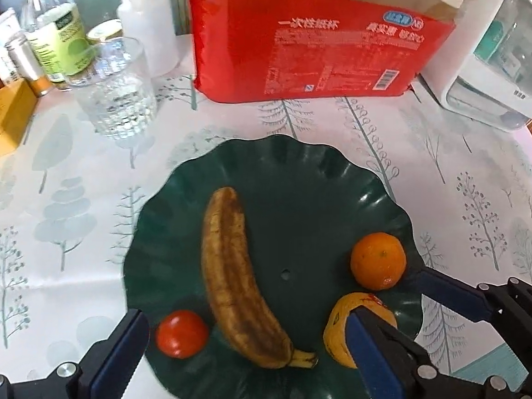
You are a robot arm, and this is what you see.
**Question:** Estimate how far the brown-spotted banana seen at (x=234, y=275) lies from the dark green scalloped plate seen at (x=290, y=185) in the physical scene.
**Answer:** As the crow flies, the dark green scalloped plate to the brown-spotted banana is 10.4 cm.

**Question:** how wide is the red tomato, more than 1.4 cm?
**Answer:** yes

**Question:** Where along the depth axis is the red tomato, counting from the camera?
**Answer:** In this image, the depth of the red tomato is roughly 17.6 cm.

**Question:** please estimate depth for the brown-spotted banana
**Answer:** From the viewpoint of this photo, the brown-spotted banana is 18.3 cm away.

